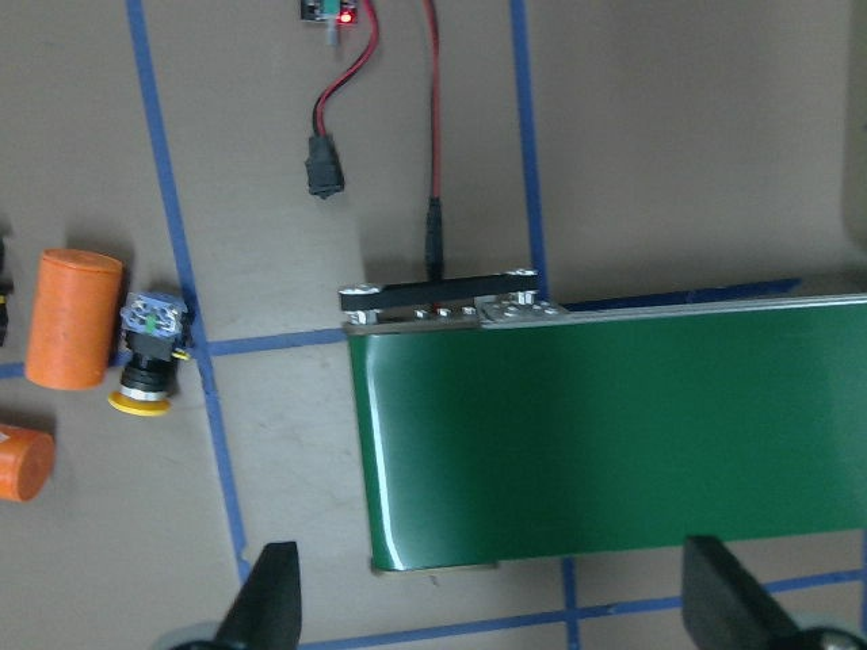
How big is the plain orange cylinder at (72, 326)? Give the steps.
Physical span ≈ 8.8 cm
Edges: (64, 388), (84, 250)
Span in pixels = sqrt((84 - 64)^2 + (388 - 250)^2) = 139 px
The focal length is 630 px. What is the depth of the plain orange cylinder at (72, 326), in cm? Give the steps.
Depth = focal length * physical span / span in pixels = 630 * 8.8 / 139 = 39.9 cm
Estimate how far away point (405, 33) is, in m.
0.402
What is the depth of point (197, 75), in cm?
40.1
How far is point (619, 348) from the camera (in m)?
0.375
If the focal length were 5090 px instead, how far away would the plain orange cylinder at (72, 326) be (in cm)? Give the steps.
Depth = focal length * physical span / span in pixels = 5090 * 8.8 / 139 = 322.2 cm
